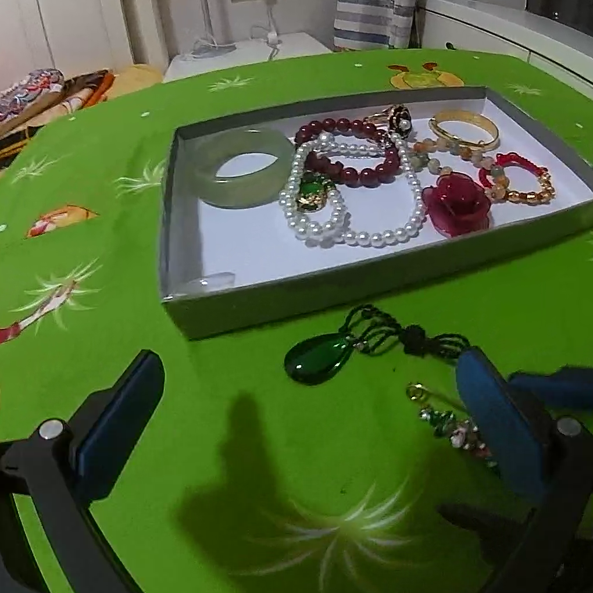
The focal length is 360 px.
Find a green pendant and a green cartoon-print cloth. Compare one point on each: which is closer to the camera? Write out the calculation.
Green pendant: pixel (313, 359), depth ≈ 15.4 cm
Green cartoon-print cloth: pixel (265, 499), depth ≈ 11.5 cm
Depths: 11.5 < 15.4
Closer to the camera: green cartoon-print cloth
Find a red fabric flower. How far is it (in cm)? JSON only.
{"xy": [456, 202], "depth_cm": 19.3}
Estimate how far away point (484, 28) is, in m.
0.568
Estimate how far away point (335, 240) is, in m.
0.203
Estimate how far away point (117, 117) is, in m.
0.365
